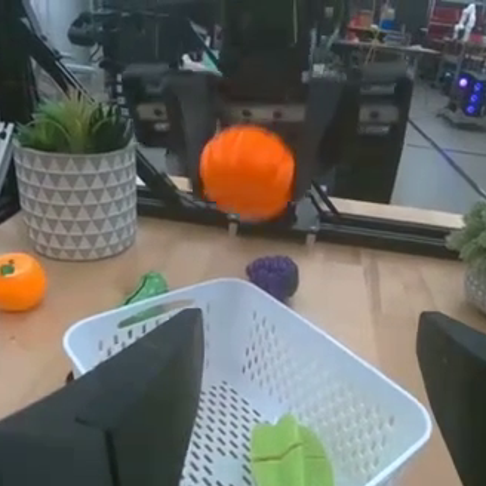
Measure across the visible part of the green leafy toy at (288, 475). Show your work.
True size: about 4.8 cm
Opposite edges: (255, 485), (330, 463)
Size in pixels = sqrt((330 - 255)^2 + (485 - 463)^2) = 78 px
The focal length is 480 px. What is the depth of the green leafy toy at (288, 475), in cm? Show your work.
Depth = focal length * true size / size in pixels = 480 * 4.8 / 78 = 29.5 cm
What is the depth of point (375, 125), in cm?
31.5
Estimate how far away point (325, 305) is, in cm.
52.8
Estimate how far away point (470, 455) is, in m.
0.08
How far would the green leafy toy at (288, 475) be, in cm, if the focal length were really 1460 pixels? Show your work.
Depth = focal length * true size / size in pixels = 1460 * 4.8 / 78 = 89.8 cm
